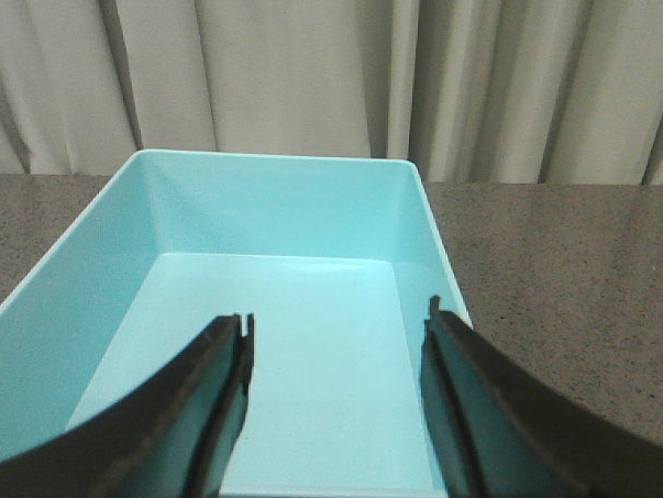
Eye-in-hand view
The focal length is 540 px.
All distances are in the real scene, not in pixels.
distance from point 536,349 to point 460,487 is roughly 13.8 inches
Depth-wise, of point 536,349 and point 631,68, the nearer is point 536,349.
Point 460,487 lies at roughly 3.7 inches from the camera.
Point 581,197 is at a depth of 25.5 inches.
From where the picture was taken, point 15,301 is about 11.1 inches away.
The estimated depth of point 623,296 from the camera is 18.8 inches.
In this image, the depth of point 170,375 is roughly 3.5 inches.
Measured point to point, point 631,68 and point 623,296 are 11.7 inches apart.
